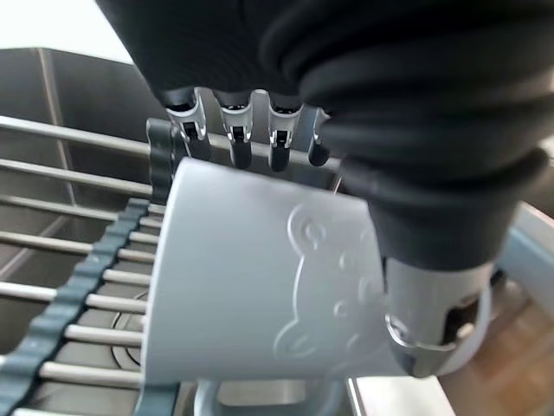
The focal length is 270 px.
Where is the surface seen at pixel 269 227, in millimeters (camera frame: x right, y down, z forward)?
(-5, 2, 96)

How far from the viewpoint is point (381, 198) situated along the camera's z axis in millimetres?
68

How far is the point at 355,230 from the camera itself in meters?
0.104

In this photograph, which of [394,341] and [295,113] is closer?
[394,341]

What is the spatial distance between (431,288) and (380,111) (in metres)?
0.051

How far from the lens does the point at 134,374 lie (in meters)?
0.116

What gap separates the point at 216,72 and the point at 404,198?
0.197ft

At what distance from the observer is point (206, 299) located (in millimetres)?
86

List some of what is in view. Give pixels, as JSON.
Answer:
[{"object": "pale blue-grey cup", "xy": [259, 287]}, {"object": "metal rack", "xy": [80, 178]}]

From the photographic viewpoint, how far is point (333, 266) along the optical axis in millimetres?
98

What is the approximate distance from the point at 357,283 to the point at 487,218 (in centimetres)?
4.7

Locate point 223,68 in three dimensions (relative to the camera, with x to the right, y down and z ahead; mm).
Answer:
(-16, -41, 73)

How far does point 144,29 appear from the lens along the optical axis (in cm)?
6.6

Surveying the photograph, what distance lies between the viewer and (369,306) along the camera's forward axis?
0.323 feet

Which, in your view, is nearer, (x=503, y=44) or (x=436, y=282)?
(x=503, y=44)

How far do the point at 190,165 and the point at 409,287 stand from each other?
0.082 meters

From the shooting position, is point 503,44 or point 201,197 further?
point 201,197

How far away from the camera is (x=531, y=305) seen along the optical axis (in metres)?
0.185
